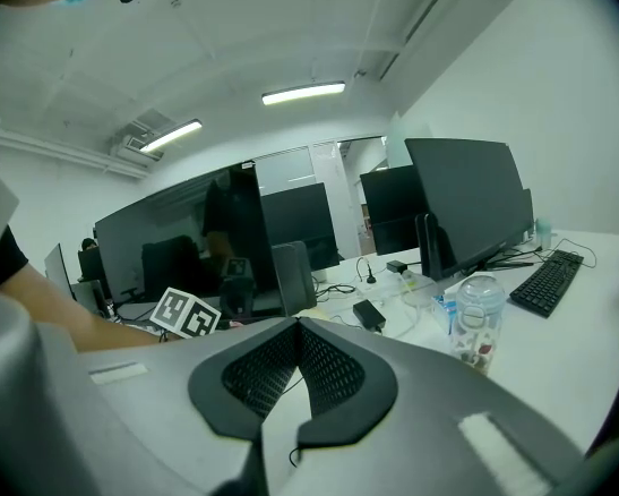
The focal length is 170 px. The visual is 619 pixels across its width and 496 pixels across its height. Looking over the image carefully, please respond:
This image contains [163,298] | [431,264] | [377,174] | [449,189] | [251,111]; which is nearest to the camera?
[163,298]

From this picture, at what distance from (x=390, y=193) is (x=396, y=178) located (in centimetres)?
7.2

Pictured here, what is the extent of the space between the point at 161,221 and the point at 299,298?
0.449 meters

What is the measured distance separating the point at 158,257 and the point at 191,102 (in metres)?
3.496

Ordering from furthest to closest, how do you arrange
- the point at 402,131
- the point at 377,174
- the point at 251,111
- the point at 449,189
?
the point at 251,111, the point at 402,131, the point at 377,174, the point at 449,189

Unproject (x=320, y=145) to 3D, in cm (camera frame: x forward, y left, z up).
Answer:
(259.3, -20.5, 172.5)

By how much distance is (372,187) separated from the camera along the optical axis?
67.3 cm

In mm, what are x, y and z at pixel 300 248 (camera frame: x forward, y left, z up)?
(537, 28, -2)

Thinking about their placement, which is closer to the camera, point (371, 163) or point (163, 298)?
point (163, 298)

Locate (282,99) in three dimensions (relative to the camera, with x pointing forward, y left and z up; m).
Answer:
(1.795, 0.347, 1.989)

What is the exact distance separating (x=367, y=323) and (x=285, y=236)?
0.470 m

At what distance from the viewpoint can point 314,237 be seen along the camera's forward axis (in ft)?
2.368

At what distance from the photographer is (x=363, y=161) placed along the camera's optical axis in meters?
2.709

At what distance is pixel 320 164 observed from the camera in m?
2.645

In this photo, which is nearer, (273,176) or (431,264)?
(431,264)

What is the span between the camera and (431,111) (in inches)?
63.41

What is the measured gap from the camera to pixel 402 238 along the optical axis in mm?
685

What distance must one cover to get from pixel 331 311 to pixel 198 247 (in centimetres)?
43.8

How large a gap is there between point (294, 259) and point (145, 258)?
16.75 inches

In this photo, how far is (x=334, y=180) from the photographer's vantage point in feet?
8.830

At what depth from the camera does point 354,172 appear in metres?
2.743

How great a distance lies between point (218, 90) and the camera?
1.969 meters

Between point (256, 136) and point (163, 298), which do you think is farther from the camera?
point (256, 136)
